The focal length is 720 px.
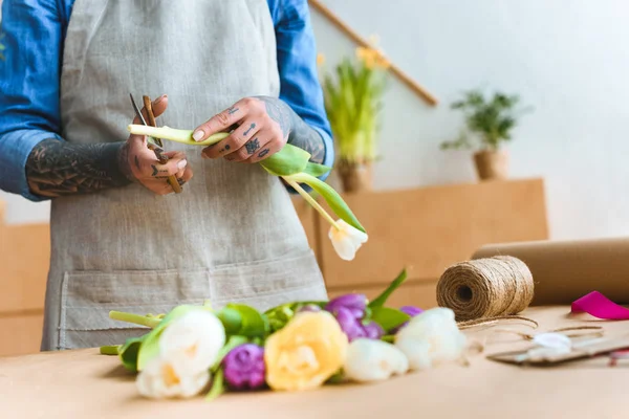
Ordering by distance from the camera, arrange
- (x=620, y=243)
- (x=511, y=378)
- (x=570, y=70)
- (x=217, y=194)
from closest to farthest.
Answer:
(x=511, y=378), (x=620, y=243), (x=217, y=194), (x=570, y=70)

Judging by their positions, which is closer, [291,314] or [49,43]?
[291,314]

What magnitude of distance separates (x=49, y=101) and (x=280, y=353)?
91 cm

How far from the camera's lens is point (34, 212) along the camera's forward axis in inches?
133

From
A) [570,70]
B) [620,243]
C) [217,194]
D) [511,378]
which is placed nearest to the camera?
[511,378]

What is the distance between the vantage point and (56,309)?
121 centimetres

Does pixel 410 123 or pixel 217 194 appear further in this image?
pixel 410 123

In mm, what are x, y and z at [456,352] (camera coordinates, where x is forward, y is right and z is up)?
(562, 110, -111)

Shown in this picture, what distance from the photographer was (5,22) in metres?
1.25

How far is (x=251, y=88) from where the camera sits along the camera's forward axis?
1.28 metres

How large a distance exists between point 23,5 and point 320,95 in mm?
556

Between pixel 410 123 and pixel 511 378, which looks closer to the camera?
pixel 511 378

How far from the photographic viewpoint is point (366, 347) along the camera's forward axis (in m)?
0.53

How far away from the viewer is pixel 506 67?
2.99 m

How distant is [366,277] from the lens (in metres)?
2.79

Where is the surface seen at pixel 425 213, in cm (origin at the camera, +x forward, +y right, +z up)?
(275, 42, -1)

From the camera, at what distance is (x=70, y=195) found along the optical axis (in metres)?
1.25

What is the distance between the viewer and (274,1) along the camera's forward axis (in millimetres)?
1380

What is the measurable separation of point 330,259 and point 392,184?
488 millimetres

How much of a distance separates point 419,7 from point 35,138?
2.21 meters

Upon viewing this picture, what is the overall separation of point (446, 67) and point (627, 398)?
8.93 feet

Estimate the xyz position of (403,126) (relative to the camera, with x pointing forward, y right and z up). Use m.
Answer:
(3.08, 0.38, 0.35)

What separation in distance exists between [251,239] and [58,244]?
34 centimetres
